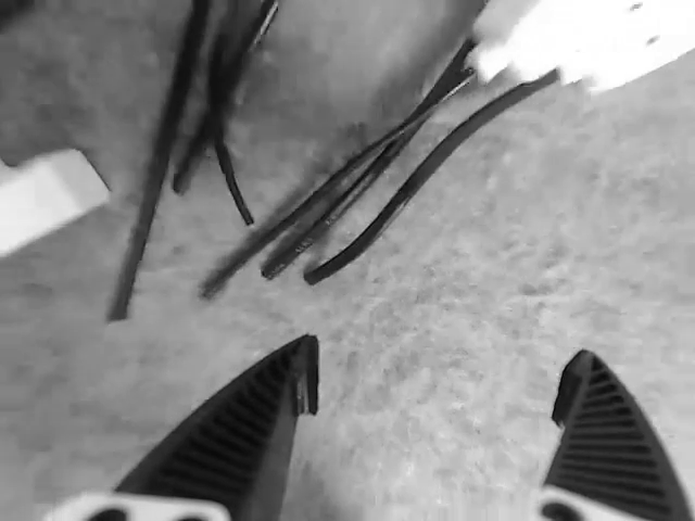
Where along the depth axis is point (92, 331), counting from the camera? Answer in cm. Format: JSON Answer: {"answer_cm": 19.7}
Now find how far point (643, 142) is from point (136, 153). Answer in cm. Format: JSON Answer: {"answer_cm": 18.9}
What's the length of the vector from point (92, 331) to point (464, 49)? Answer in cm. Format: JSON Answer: {"answer_cm": 17.8}
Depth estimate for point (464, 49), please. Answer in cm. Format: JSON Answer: {"answer_cm": 17.2}
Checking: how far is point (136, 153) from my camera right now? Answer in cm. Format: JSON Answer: {"answer_cm": 18.4}
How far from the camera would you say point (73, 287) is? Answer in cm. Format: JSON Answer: {"answer_cm": 19.4}
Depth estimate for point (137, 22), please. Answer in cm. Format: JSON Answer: {"answer_cm": 17.5}
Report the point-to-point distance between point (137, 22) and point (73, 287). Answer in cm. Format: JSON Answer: {"answer_cm": 10.3}
